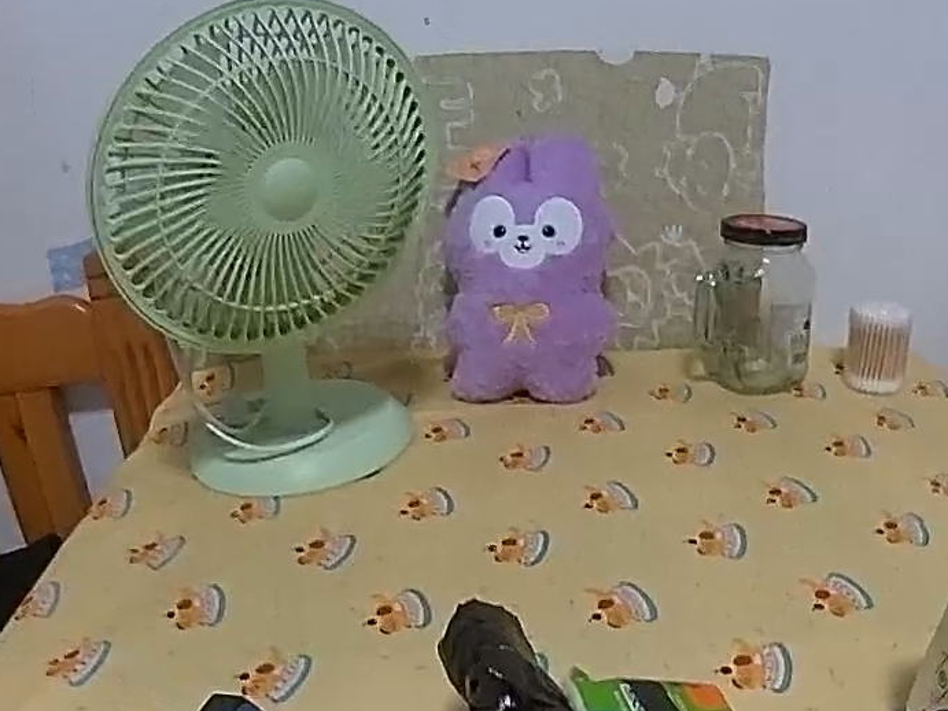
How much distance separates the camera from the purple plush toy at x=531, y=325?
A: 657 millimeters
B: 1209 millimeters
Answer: A
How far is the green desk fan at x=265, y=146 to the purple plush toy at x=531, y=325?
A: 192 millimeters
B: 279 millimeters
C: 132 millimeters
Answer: B
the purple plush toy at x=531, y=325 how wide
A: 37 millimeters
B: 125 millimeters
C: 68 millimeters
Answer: B
